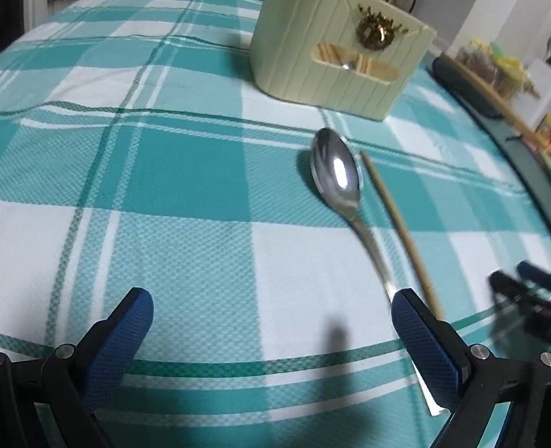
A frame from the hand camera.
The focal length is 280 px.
Which is farther away in this picture, the metal spoon at <340, 185> or the cream utensil holder at <332, 53>?
1: the metal spoon
2: the cream utensil holder
-> 2
camera to the single wooden chopstick at <400, 227> distance pls
1: 0.188 meters
2: 0.380 meters
3: 1.547 meters
4: 0.766 meters
-> 1
Give me the range from the camera to the spot at pixel <403, 127>.
1: 0.305 meters
2: 0.065 meters
3: 0.140 meters
4: 0.661 meters
-> 1
How far does the spot at pixel <164, 272> lie from the point of view of this shot?
1: 0.065 meters
2: 0.034 meters
3: 0.124 meters
4: 0.238 meters
-> 3
